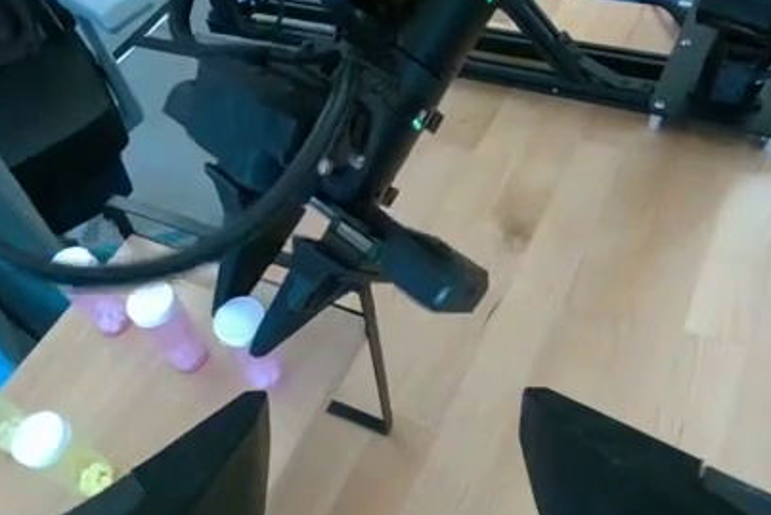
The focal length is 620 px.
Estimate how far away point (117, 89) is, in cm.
126.1
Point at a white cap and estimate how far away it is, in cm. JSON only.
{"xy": [44, 431], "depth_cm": 30.0}
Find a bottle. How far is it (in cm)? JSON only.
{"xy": [159, 314], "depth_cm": 33.1}
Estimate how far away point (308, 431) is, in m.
0.346
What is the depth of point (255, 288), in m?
0.333
